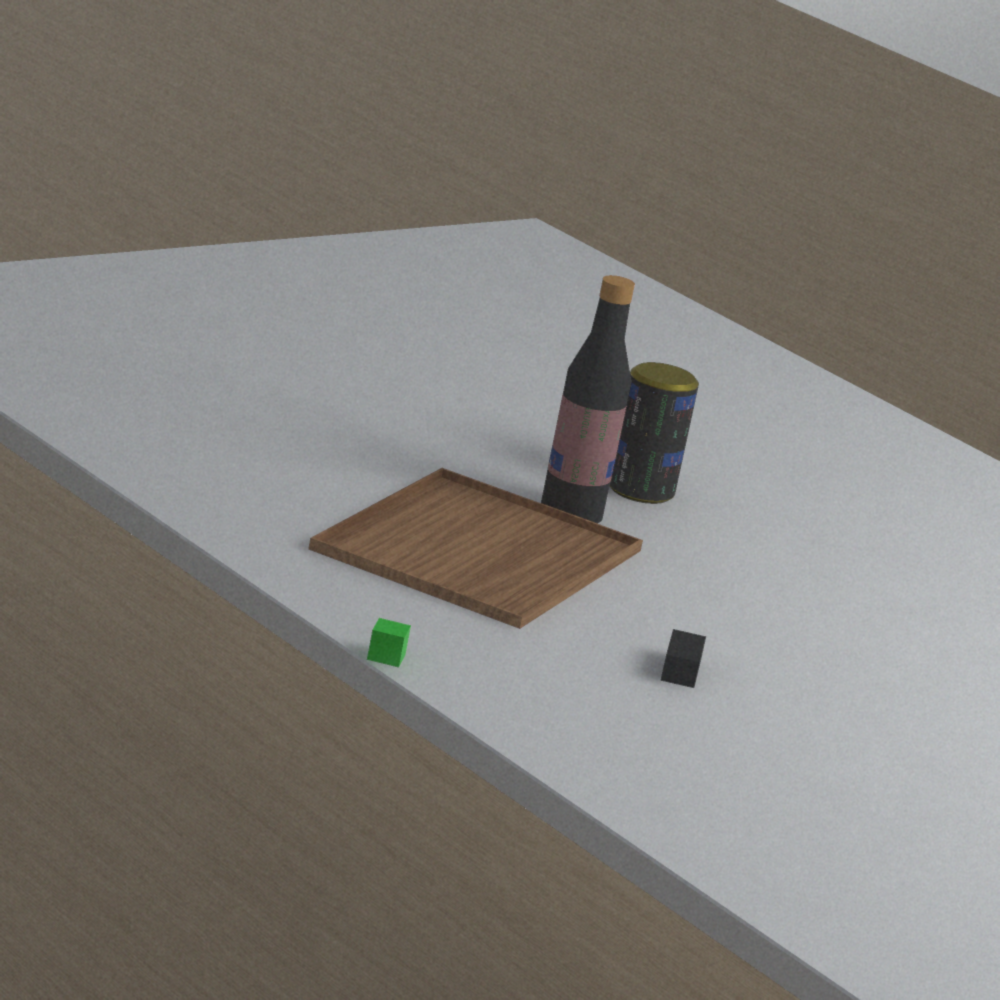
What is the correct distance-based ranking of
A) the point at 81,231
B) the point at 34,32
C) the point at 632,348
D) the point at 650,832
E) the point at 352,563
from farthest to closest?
1. the point at 34,32
2. the point at 81,231
3. the point at 632,348
4. the point at 352,563
5. the point at 650,832

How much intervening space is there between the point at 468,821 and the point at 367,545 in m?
1.368

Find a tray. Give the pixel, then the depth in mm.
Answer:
[477, 546], 3242 mm

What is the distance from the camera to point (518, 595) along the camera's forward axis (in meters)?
3.155

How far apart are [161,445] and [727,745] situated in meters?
0.679

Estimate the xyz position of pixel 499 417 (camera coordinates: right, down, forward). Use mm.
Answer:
(-1, -82, 3570)

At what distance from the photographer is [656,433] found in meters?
3.395

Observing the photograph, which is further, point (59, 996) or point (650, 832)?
point (59, 996)

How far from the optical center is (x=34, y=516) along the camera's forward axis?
5.155 metres

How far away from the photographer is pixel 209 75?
7.450 meters

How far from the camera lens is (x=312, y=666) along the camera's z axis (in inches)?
191.19

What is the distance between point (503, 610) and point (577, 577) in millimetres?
139

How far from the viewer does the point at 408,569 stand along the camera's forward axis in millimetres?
3164

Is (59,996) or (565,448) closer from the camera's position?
(565,448)

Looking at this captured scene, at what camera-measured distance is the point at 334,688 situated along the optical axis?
4.804 metres

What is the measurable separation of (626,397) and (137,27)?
4561 mm

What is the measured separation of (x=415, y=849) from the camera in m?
4.418

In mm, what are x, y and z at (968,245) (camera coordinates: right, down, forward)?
(950, -516, 7311)

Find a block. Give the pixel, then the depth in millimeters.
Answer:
[388, 642], 2970 millimeters
